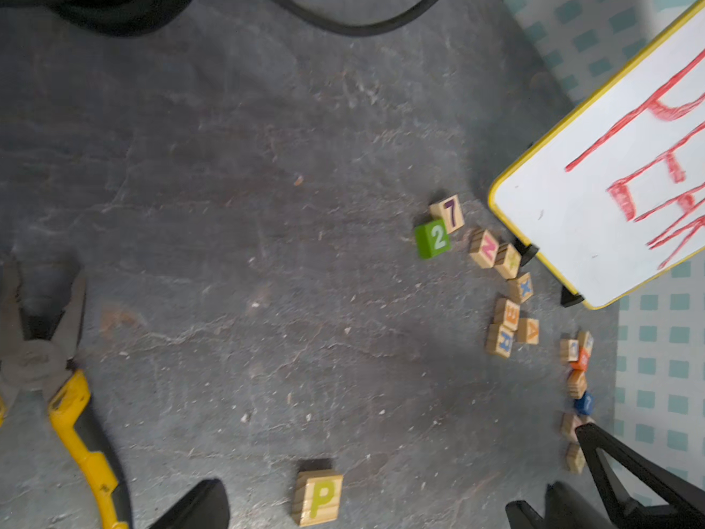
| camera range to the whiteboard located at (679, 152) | 37.6 cm |
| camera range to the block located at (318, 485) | 25.1 cm |
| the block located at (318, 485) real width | 3.3 cm |
